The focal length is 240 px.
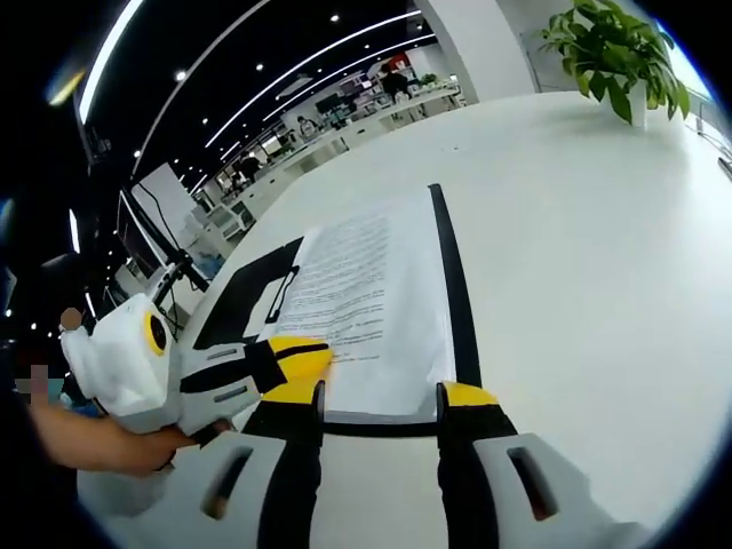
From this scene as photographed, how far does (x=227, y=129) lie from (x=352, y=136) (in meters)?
4.354

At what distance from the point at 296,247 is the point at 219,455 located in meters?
0.394

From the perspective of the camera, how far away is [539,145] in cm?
29.2

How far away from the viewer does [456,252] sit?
0.710 ft

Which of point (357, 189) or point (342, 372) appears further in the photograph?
point (357, 189)

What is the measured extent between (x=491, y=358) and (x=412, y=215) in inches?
7.73

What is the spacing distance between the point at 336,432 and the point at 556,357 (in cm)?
15.6

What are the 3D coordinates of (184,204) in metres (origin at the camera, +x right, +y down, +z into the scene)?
(-3.734, -1.481, 3.450)

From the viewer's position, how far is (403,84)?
319.3 cm

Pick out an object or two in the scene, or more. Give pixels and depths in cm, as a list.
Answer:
- page (373,299): 20.6 cm

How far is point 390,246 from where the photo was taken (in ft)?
0.824

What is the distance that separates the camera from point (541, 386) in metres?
0.107

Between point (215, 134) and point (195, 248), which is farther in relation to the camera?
point (215, 134)

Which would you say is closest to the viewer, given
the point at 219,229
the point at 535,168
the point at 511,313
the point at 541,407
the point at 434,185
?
the point at 541,407

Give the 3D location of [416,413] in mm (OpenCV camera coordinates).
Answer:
(23, 76, 121)

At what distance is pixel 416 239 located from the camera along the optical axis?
0.790 ft

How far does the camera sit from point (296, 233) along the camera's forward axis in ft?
1.536

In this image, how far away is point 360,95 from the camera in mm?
3929
